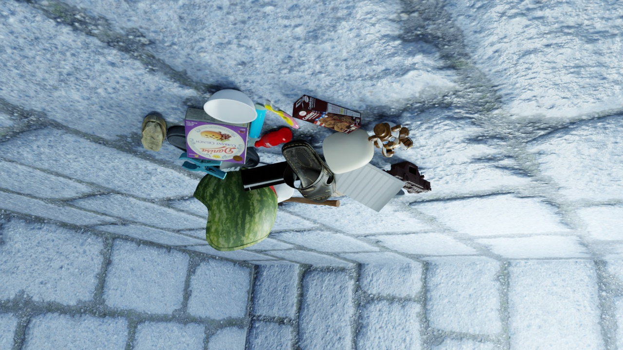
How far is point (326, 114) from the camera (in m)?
0.95
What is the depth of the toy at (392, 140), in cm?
100.5
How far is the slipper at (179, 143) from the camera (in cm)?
119.5
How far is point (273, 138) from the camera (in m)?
1.09
